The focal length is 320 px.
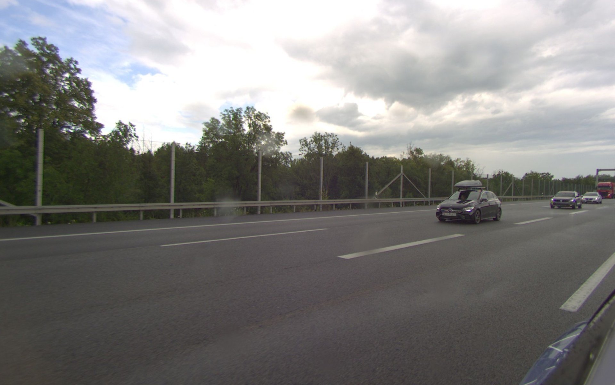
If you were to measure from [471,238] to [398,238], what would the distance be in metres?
2.25

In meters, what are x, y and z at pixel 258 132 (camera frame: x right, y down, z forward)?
(-6.20, -7.51, 44.29)

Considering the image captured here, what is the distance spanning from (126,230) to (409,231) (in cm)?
1006

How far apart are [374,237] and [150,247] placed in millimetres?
6244

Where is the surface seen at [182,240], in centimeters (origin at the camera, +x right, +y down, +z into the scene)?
(-346, 142, 910)

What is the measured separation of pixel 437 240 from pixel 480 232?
9.72ft

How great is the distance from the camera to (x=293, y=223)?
13.6m

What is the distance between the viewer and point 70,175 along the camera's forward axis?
1286 inches

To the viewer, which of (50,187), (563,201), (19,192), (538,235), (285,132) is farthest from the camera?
(285,132)

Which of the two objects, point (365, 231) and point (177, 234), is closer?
point (177, 234)

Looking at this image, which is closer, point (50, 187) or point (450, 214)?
point (450, 214)

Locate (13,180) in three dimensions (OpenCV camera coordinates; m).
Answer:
(-25.81, -0.73, 28.32)

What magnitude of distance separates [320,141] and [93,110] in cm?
4867

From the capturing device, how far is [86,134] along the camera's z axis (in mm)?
36343

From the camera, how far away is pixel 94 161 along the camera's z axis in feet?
104

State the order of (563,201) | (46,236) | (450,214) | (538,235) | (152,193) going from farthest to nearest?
(152,193)
(563,201)
(450,214)
(538,235)
(46,236)

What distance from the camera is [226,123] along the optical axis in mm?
44513

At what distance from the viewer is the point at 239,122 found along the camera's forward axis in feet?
140

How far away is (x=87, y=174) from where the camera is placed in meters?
30.0

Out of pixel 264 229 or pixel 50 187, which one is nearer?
pixel 264 229

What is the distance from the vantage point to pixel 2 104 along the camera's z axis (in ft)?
95.1

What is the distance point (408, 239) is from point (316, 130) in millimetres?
68188

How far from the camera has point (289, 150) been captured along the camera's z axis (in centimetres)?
4760
